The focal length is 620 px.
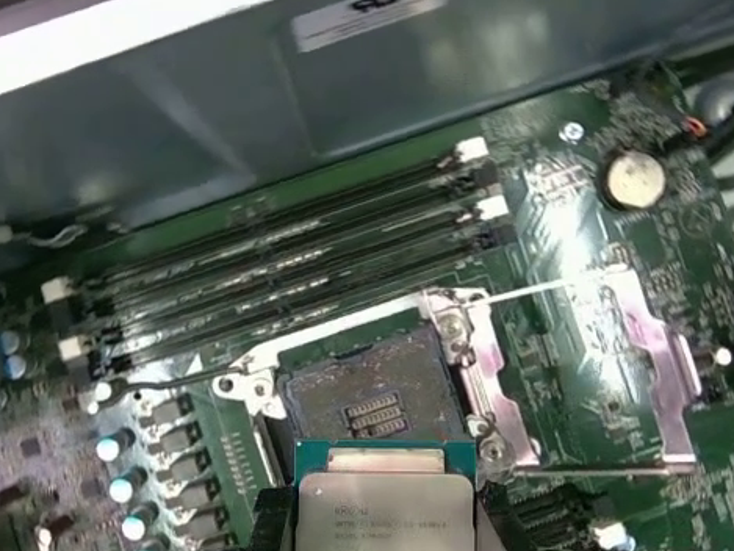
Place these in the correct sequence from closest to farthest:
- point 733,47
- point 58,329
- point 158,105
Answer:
point 158,105 → point 58,329 → point 733,47

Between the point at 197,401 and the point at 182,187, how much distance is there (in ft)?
0.256

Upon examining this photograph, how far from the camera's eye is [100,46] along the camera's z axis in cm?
7.3

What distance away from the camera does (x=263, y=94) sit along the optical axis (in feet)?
0.446

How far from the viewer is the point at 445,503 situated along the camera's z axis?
0.494 feet

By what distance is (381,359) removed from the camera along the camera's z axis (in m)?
0.219

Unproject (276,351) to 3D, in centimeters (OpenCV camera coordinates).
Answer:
(-3.2, 2.7, 22.0)

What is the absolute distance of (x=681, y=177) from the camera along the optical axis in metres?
0.225

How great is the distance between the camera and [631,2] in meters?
0.161

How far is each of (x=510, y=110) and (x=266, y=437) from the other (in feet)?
0.479

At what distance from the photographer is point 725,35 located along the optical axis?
232 mm

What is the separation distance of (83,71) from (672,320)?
0.692 feet

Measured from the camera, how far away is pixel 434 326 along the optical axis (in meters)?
0.218

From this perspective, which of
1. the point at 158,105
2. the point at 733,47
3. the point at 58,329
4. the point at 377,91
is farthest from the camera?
the point at 733,47

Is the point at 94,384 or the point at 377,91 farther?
the point at 94,384

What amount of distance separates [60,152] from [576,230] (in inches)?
6.67

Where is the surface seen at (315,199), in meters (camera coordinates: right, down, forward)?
(-0.018, -0.027, 0.220)

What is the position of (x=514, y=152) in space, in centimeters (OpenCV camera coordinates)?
(5.3, -4.4, 22.4)

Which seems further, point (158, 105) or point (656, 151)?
point (656, 151)

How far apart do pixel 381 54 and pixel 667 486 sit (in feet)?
0.599

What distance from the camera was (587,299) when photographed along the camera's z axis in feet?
0.733

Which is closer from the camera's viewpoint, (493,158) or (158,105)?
(158,105)

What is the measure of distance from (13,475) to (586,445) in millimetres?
206
